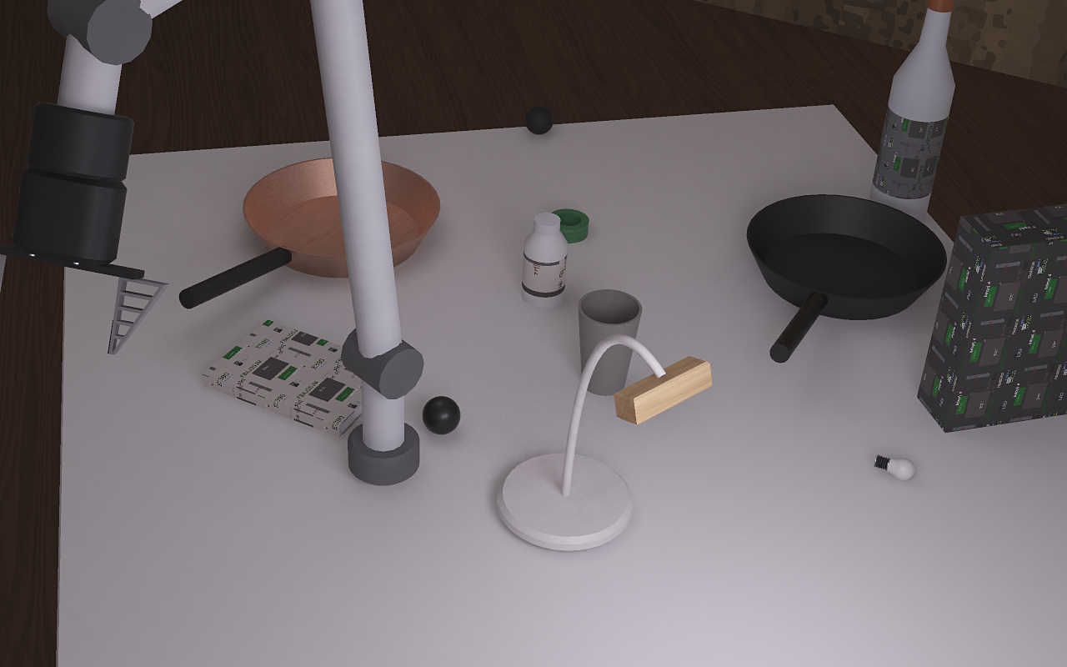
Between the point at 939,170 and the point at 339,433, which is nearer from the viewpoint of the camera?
the point at 339,433

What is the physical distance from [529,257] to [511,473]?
12.96 inches

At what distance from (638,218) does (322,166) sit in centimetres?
41.0

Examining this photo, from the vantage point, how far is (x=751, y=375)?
1667 mm

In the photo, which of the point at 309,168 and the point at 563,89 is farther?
the point at 563,89

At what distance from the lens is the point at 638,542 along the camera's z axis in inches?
56.65

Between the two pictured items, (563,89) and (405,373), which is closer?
(405,373)

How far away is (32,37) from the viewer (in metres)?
3.96

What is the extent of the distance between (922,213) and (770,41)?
2301mm

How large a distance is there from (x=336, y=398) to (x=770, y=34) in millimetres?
2897

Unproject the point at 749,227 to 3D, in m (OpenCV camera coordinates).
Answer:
(0.264, -0.130, 1.840)

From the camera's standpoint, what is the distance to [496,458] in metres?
1.53

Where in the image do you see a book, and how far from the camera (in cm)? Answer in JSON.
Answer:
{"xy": [291, 378], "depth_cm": 159.9}

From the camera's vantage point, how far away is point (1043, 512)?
150.1 centimetres

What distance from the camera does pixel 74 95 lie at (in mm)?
1118

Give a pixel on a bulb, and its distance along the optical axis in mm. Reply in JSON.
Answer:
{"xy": [896, 467], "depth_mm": 1522}

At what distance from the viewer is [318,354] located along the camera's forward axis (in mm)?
1635

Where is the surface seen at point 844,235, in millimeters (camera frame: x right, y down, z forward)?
(395, -124, 1914)

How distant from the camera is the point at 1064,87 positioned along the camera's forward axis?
399.1 centimetres
